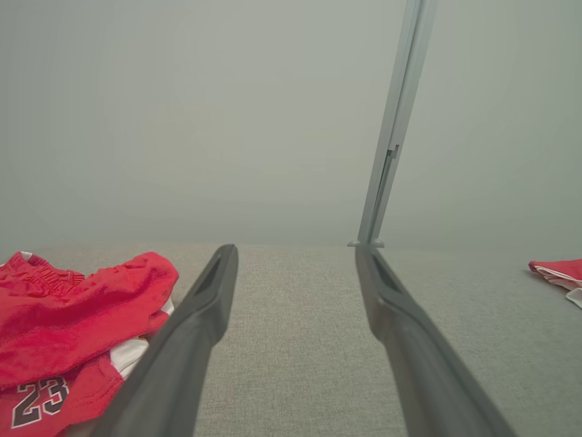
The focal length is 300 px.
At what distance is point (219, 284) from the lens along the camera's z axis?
88mm

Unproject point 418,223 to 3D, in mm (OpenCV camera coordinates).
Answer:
(363, 15, 851)

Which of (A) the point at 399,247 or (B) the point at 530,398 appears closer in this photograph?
(B) the point at 530,398

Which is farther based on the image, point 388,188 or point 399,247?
point 399,247

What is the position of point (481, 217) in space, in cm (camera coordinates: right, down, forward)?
(55.4, -0.2, 85.1)

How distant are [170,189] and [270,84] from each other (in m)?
0.328

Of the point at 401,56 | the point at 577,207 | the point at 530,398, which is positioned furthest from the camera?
the point at 577,207

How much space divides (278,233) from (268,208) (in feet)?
0.247

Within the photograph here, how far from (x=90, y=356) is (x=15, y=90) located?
645 mm

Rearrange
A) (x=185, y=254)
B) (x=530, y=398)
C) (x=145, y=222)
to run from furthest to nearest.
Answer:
(x=145, y=222) → (x=185, y=254) → (x=530, y=398)

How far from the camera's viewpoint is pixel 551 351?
29.9cm

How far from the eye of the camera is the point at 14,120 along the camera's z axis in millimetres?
609

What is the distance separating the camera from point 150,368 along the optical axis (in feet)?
0.215

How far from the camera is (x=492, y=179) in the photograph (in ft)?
2.637

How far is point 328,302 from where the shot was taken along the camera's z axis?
34.6 cm

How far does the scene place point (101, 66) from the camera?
1.933ft

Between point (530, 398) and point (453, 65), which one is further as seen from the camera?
point (453, 65)

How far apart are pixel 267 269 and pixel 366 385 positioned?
0.640ft

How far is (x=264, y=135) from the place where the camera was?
687mm

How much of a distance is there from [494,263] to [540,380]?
0.265 meters

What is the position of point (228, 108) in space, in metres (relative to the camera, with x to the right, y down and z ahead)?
(-0.135, -0.238, 0.653)

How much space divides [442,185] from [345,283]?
0.567m

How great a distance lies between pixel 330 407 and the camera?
0.758 feet
